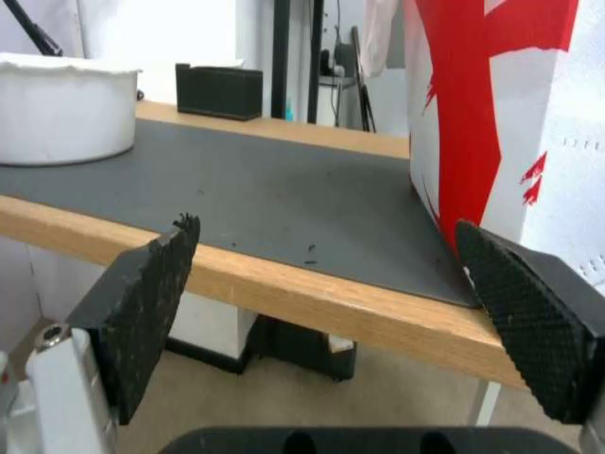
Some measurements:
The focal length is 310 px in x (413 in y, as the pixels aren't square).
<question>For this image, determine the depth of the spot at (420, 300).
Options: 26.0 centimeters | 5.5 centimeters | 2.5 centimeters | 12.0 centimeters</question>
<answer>26.0 centimeters</answer>
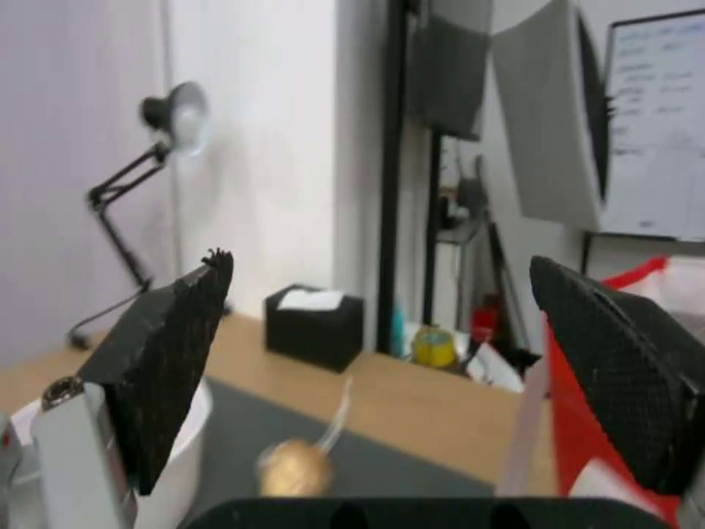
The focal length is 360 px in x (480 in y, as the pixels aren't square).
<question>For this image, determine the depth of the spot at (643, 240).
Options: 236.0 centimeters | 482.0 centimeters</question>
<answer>236.0 centimeters</answer>
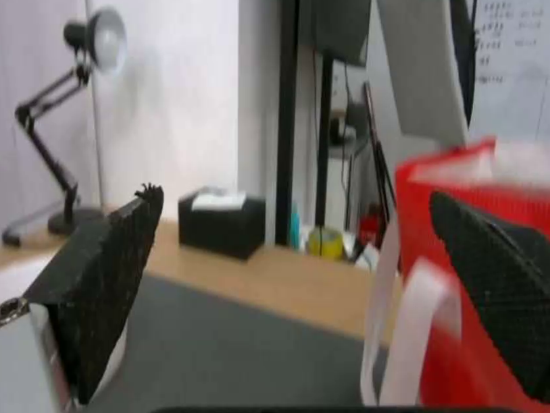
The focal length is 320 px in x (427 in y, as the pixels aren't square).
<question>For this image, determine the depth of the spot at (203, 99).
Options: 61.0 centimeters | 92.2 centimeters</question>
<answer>92.2 centimeters</answer>
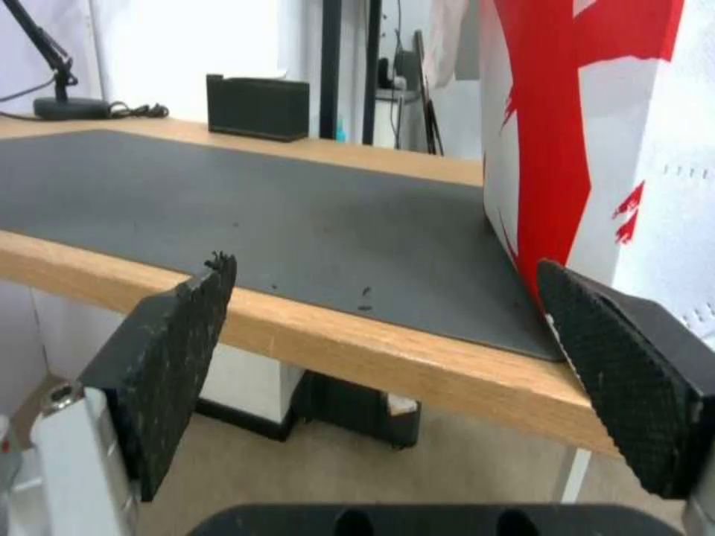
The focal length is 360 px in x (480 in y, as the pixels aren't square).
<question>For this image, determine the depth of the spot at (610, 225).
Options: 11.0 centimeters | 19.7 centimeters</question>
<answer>19.7 centimeters</answer>
